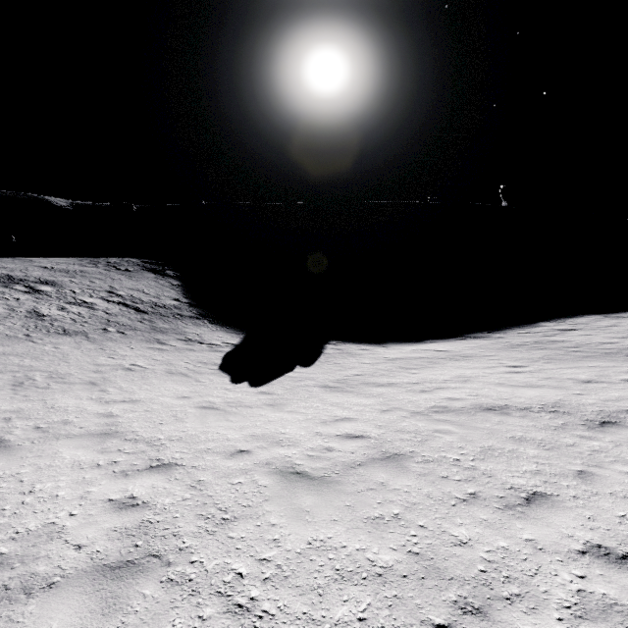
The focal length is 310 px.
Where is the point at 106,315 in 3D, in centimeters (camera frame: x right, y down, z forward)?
(-1263, 9, 1911)

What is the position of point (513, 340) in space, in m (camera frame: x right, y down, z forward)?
(10.92, 1.48, 17.17)

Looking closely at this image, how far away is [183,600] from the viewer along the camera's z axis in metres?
2.89

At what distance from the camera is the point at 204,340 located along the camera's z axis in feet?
58.4

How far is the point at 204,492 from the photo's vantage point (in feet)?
15.0

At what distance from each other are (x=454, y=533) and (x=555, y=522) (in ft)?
4.48

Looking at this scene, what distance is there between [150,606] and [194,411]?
5.63 meters

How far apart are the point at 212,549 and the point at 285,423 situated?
13.8ft

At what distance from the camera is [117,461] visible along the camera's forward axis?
5457 mm

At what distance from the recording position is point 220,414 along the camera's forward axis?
320 inches

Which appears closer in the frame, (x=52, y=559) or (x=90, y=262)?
(x=52, y=559)

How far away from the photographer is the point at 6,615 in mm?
2717

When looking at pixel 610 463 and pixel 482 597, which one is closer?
pixel 482 597

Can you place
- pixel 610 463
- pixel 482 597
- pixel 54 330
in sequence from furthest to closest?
pixel 54 330, pixel 610 463, pixel 482 597

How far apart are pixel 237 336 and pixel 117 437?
13.0m

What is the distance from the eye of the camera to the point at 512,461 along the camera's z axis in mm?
5551

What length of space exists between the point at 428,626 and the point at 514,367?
12.0 m

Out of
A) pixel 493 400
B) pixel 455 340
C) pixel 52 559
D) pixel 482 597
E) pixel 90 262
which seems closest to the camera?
pixel 482 597

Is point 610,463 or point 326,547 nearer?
point 326,547

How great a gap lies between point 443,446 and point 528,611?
342cm

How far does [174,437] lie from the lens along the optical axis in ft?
21.7

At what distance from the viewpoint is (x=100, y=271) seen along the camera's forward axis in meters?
29.6

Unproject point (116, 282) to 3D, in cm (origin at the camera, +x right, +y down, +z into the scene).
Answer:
(-1717, -277, 2727)
